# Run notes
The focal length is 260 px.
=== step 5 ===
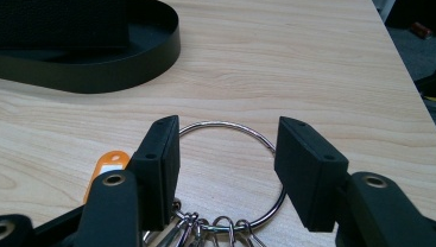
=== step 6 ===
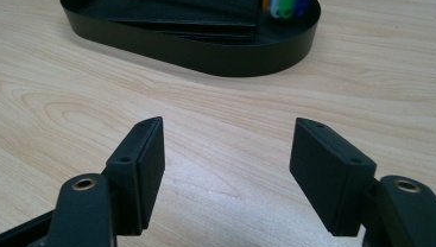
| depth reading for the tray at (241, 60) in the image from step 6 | 21.1 cm. |
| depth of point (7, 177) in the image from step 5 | 16.1 cm. |
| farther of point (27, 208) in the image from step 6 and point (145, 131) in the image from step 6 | Point (27, 208) in the image from step 6. |
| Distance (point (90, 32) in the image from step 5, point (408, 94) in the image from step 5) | 29.8 cm. |
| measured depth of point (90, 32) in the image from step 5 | 24.7 cm. |
